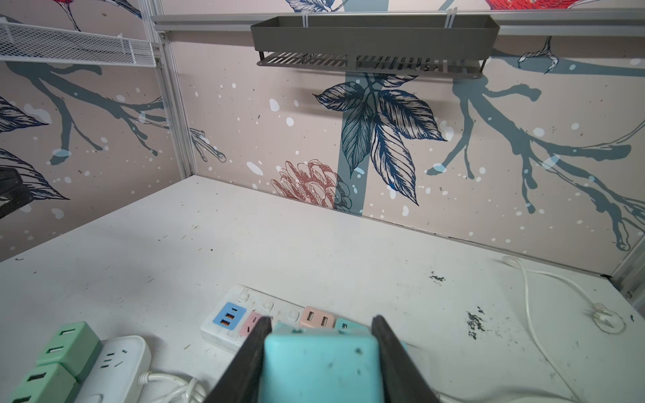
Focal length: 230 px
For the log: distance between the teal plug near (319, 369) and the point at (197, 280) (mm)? Approximately 414 mm
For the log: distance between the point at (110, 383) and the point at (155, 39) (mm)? Approximately 761 mm
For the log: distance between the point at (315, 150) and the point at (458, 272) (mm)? Approximately 439 mm
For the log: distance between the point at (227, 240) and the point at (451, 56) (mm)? Approximately 517 mm
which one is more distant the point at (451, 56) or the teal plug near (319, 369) The point at (451, 56)
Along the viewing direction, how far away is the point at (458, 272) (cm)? Approximately 45.9 cm
